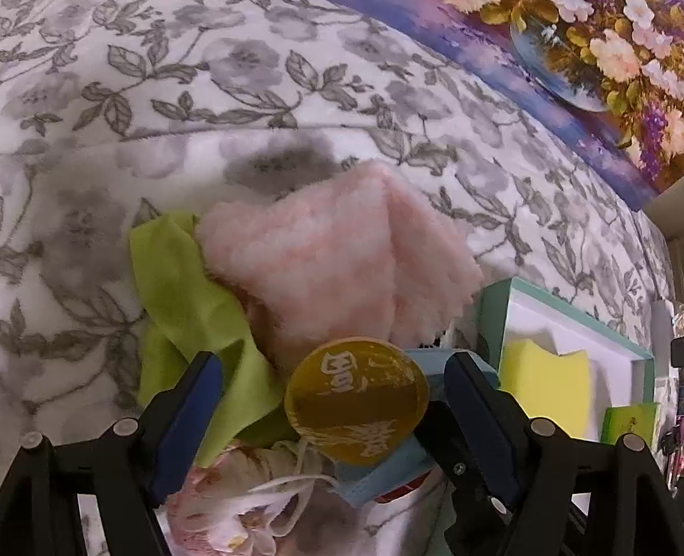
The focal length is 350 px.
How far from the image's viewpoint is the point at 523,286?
22.5 centimetres

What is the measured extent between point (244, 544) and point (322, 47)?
14.00 inches

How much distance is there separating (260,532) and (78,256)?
17.0cm

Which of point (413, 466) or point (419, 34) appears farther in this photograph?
point (419, 34)

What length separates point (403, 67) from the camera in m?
0.29

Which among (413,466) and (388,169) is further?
(388,169)

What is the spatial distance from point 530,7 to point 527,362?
0.35 metres

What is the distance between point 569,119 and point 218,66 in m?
0.41

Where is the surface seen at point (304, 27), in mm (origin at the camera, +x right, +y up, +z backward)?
(-34, 235, -268)

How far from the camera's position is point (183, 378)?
89mm

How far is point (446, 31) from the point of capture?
0.30 metres

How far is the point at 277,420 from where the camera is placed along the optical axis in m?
0.14

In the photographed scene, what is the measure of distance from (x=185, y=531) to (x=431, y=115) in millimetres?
337

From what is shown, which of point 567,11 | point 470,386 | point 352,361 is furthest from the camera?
point 567,11

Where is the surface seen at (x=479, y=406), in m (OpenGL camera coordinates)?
(0.037, -0.034, -0.084)

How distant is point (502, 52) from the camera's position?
1.000 feet

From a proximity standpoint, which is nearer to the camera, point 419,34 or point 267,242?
point 267,242

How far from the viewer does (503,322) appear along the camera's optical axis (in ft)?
0.67

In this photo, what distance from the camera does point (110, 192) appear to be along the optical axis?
170 mm

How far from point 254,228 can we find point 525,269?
0.23 metres

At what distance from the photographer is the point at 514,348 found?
0.691 ft

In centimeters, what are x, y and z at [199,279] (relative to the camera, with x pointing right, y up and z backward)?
(-5.8, -0.1, -13.4)

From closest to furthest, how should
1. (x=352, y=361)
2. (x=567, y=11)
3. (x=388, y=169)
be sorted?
(x=352, y=361) → (x=388, y=169) → (x=567, y=11)
